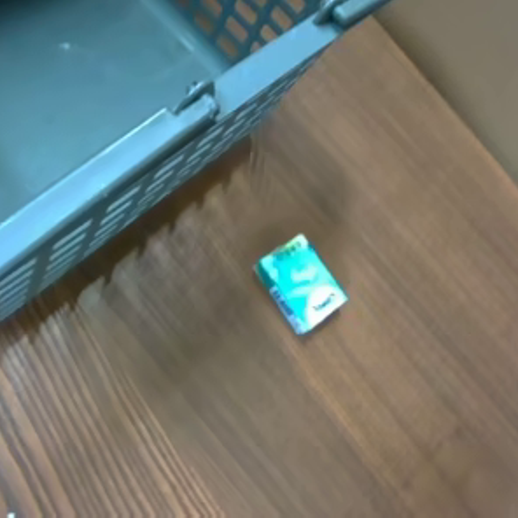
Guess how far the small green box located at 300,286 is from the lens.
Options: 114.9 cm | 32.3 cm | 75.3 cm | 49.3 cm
49.3 cm

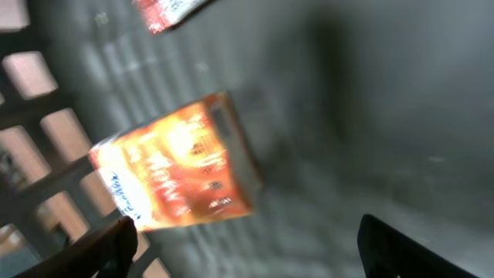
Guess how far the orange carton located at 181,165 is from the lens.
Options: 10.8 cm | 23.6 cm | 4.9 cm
10.8 cm

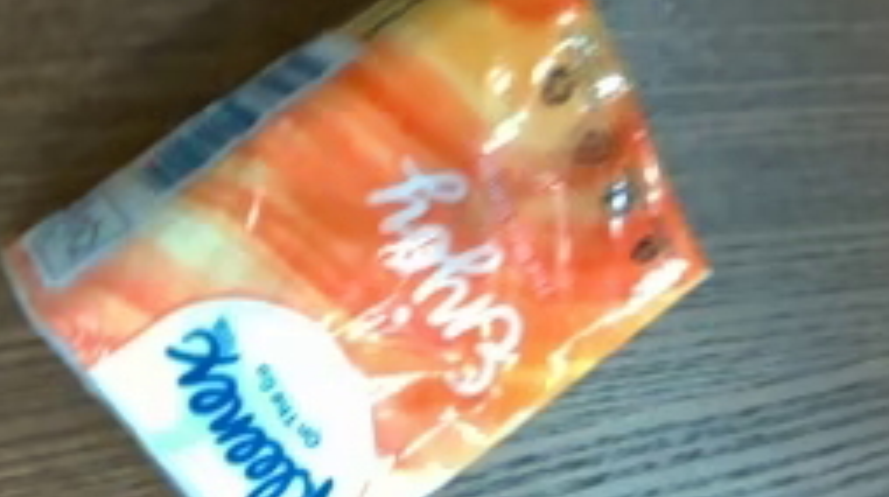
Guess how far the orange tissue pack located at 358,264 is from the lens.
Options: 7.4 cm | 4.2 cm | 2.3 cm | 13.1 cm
13.1 cm

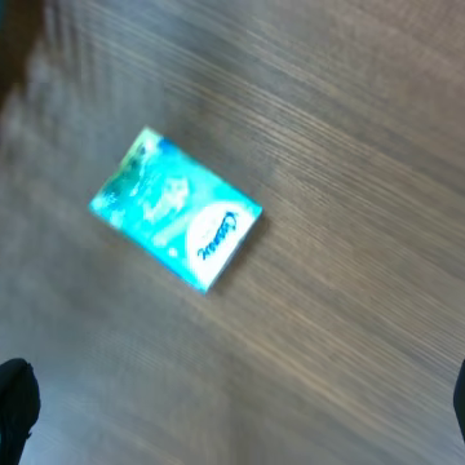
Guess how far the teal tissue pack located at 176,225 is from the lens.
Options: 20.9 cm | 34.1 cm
20.9 cm

